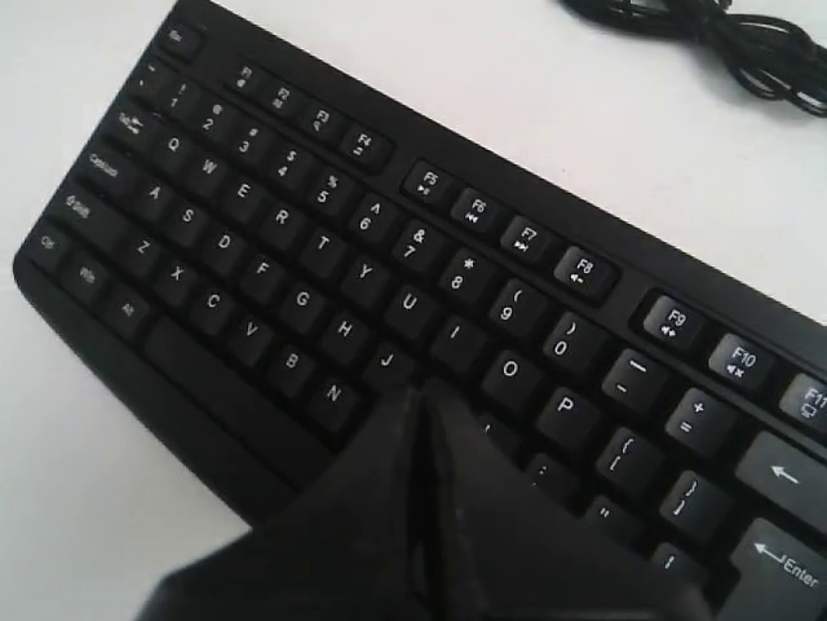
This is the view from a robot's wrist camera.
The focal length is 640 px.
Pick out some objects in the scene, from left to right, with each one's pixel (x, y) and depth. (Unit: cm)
- black keyboard: [255, 243], 22.6 cm
- black cable: [773, 58], 20.1 cm

